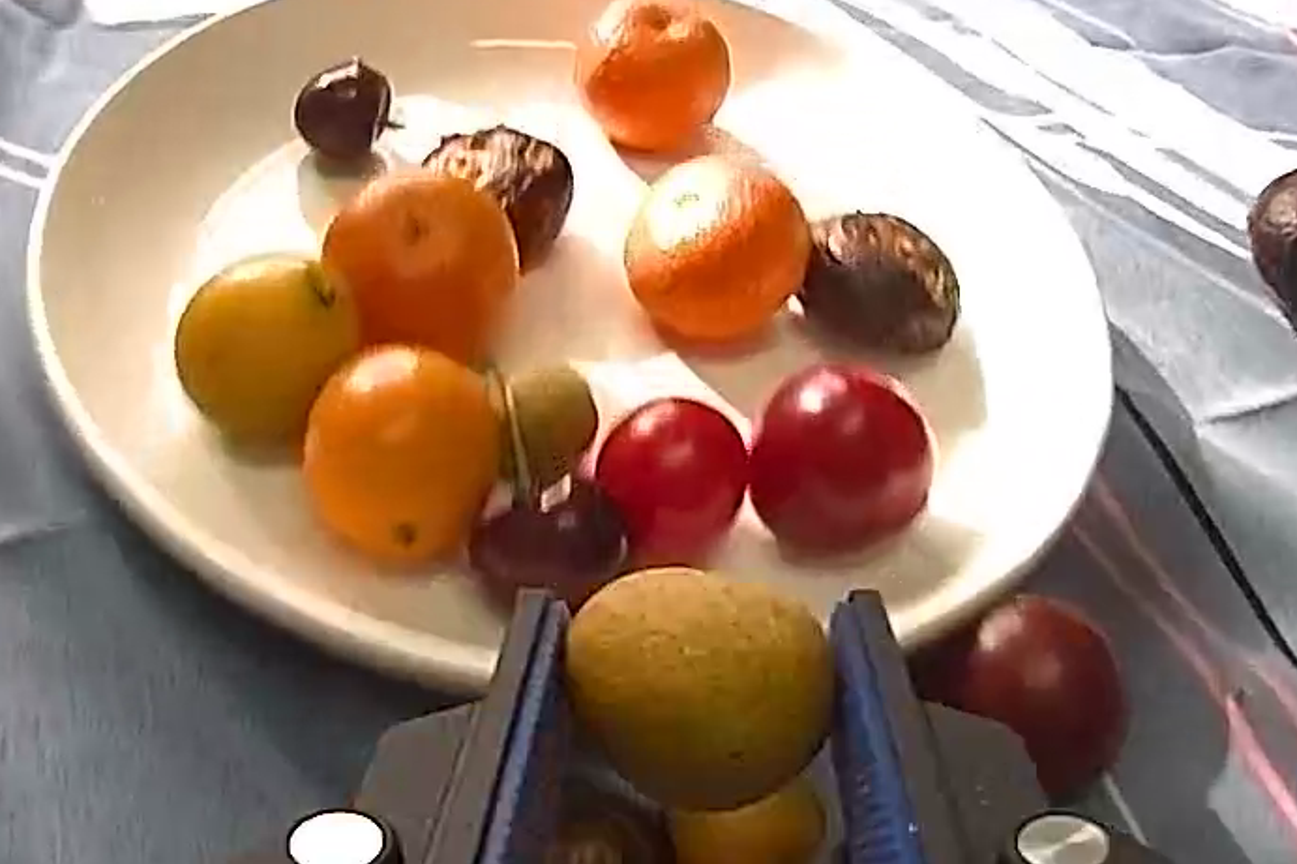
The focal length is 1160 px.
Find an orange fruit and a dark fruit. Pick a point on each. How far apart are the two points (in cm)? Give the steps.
Orange fruit: pixel (400, 445), depth ≈ 20.0 cm
Dark fruit: pixel (878, 285), depth ≈ 27.4 cm
Difference in the image plane ≈ 10.1 cm
Depth difference = 27.4 - 20.0 = 7.4 cm
Total distance = √(difference in the image plane² + depth difference²) = √(10.1² + 7.4²) = 12.5 cm
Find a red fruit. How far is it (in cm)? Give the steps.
Pixel: (848, 454)
Opposite edges: (841, 368), (841, 551)
Size in the image = 551 - 368 = 183 px
Physical size ≈ 3.6 cm
Depth = focal length · physical size / size in the image = 1160 · 3.6 / 183 = 22.8 cm
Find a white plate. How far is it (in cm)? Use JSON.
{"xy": [180, 175], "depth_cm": 27.1}
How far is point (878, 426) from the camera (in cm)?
22.2
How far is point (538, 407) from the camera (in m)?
0.226
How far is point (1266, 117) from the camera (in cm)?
47.5
